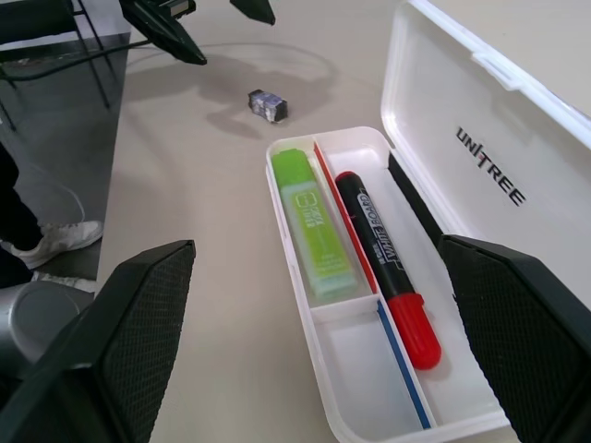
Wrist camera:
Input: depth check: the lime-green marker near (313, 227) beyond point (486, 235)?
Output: Yep.
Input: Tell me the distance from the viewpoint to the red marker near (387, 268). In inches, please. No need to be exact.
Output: 7
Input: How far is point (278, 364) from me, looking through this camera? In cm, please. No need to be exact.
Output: 18
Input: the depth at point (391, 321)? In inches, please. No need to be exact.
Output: 7
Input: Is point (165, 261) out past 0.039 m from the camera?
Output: Yep.
